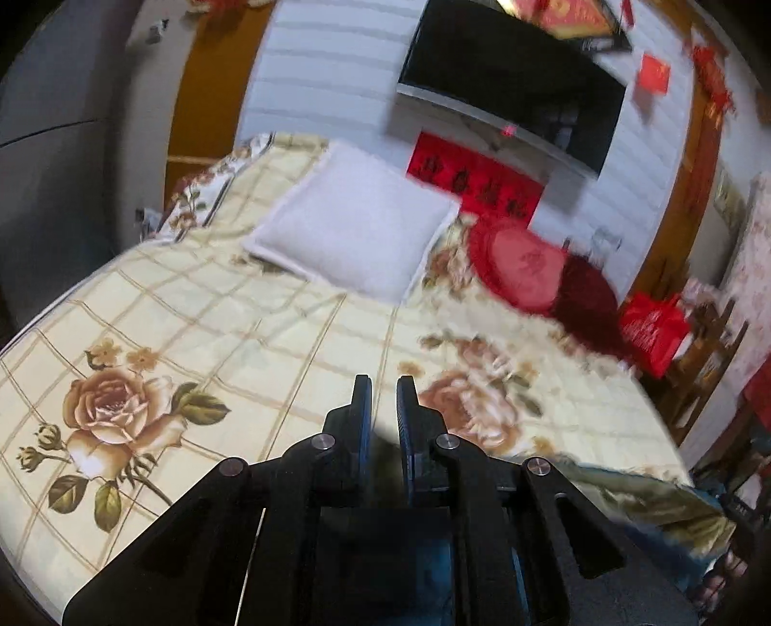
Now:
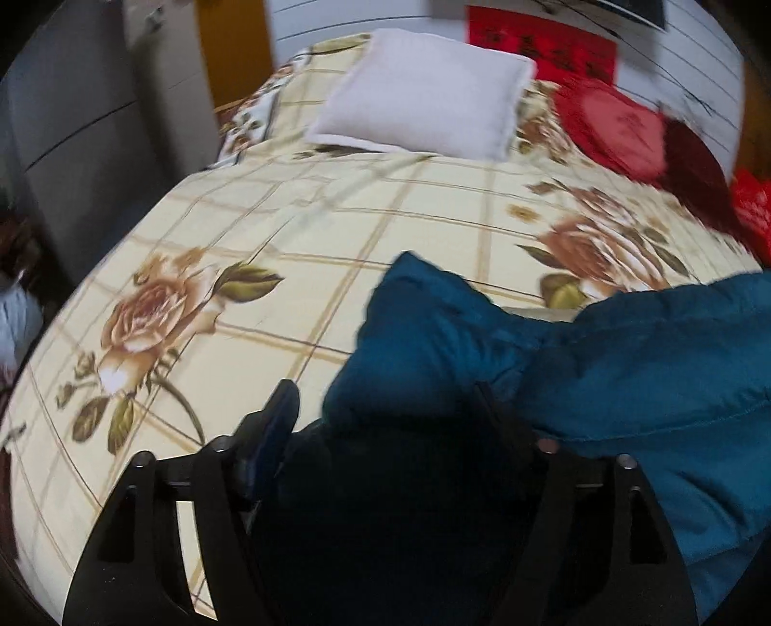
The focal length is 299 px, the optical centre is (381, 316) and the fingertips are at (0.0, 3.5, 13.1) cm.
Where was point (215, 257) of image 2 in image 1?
[168, 369]
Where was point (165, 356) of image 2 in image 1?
[142, 459]
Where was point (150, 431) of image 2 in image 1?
[141, 518]
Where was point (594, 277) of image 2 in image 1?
[455, 428]
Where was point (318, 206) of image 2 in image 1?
[255, 343]
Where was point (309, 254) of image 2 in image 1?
[248, 391]
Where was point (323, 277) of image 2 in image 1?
[260, 415]
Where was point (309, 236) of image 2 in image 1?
[248, 372]
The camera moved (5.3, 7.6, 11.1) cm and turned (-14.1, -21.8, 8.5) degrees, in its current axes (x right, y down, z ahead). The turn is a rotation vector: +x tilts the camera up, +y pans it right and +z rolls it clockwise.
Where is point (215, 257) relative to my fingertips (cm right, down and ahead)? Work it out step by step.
Same point in image 1: (168, 369)
Lens distortion: too large to triangulate
Depth by eye ≈ 29.4 cm
Right of the camera ≈ -18.7 cm
Down from the camera ≈ -6.7 cm
Offset = (right, down, depth) - fingertips = (-18.7, -6.7, 29.4) - (0.0, 3.5, 13.1) = (-18.7, -10.2, 16.3) cm
Would the fingertips close on that exact spot? no
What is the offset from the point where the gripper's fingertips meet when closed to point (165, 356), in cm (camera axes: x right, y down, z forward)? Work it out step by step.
Same point in image 1: (142, 459)
Lens distortion: too large to triangulate
Depth by eye ≈ 20.5 cm
Right of the camera ≈ -18.5 cm
Down from the camera ≈ 3.4 cm
Offset = (right, down, depth) - fingertips = (-18.5, 3.4, 20.5) - (0.0, 3.5, 13.1) = (-18.5, -0.1, 7.4) cm
Would the fingertips close on that exact spot? no
